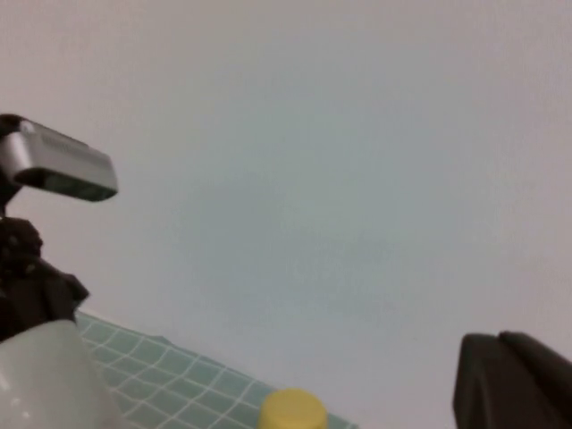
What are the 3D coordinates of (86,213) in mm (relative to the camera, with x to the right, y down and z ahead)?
(-298, -13, 841)

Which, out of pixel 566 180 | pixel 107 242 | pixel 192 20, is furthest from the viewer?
pixel 107 242

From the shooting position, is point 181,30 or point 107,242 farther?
point 107,242

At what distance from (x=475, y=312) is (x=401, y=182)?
149 mm

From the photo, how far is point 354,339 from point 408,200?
0.580 feet

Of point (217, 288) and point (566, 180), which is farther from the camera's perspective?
point (217, 288)

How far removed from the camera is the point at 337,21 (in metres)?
0.559

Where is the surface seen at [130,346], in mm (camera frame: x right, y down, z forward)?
(-210, 177, 770)

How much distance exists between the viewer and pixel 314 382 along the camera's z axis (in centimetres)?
66.4

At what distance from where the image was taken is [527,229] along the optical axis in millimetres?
503

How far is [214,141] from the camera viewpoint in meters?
0.677

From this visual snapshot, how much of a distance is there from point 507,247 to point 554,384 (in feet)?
1.497

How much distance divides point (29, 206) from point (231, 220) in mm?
425

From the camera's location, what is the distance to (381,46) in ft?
1.773

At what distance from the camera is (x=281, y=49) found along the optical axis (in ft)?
1.973

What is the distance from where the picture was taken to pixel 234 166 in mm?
668

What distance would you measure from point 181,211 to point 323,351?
0.266 m

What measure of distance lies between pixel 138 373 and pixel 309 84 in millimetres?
430

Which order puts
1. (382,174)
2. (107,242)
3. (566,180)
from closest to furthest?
1. (566,180)
2. (382,174)
3. (107,242)

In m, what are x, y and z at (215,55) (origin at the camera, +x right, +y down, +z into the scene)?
(-0.075, -0.200, 0.651)

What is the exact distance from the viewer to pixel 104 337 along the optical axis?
78.6cm

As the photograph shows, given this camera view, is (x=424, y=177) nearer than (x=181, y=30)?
Yes

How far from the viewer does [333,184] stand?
599 millimetres
